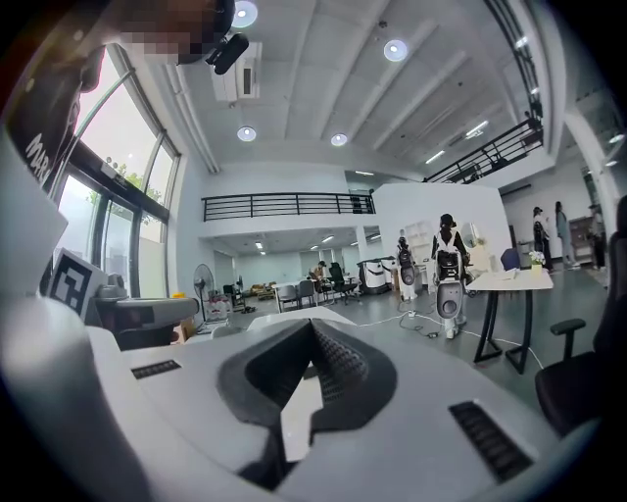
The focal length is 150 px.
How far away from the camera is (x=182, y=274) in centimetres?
268.0

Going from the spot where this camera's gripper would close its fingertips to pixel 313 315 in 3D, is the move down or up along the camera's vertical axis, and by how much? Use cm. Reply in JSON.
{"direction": "down", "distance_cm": 49.6}

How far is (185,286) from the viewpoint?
2.708 metres

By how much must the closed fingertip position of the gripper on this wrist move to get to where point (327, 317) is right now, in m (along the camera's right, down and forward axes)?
(0.110, 0.464, 0.909)

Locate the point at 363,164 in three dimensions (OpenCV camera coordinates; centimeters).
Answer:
(223.1, -367.8, 583.5)

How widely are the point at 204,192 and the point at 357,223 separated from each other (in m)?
5.420

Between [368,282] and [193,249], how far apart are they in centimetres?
509.0

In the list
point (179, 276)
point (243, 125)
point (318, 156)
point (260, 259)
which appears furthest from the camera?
point (260, 259)

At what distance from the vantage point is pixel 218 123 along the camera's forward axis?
10.982 ft

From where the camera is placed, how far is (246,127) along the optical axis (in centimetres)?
309.4

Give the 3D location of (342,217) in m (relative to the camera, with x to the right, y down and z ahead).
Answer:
(1.002, -1.042, 5.017)

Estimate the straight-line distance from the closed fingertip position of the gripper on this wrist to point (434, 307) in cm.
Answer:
333.5

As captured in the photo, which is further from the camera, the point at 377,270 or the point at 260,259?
the point at 260,259

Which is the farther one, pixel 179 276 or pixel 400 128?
pixel 400 128

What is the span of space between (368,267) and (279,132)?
5.608m

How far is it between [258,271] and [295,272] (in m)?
1.945

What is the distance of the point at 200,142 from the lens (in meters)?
2.916

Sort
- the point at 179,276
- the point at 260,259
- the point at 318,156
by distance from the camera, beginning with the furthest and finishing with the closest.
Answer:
the point at 260,259, the point at 318,156, the point at 179,276

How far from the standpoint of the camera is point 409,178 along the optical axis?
6584 millimetres

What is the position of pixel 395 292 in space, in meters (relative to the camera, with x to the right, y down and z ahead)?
(2.412, 1.354, 3.912)

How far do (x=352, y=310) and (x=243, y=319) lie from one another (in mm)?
2969

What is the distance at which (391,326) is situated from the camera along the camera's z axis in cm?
201.5

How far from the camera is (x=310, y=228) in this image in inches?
184.27

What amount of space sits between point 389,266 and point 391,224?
142.8cm

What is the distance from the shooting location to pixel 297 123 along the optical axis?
4292 mm

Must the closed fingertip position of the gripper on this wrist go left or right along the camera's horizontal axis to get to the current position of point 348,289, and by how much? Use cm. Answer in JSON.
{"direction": "right", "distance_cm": 94.3}

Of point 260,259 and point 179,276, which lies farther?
point 260,259
